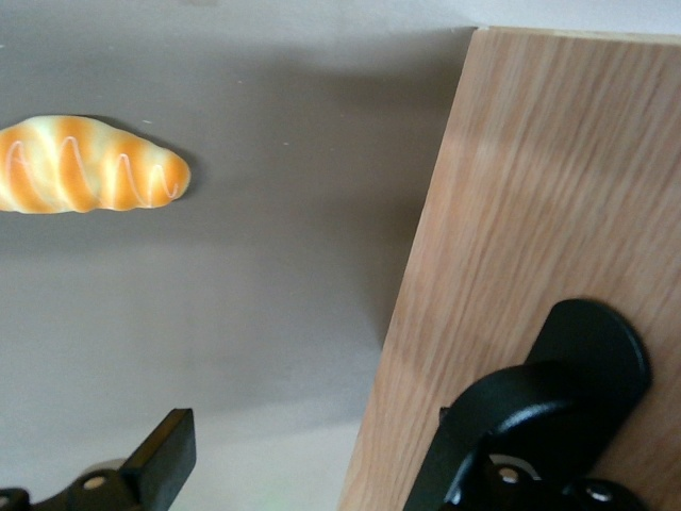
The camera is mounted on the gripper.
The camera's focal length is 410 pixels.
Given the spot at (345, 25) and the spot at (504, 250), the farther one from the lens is the spot at (345, 25).
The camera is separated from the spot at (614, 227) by 12.4 cm.
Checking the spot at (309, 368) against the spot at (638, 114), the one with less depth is the spot at (638, 114).
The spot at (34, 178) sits 24.6 cm from the camera.
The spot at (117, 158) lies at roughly 26.0 cm from the camera.
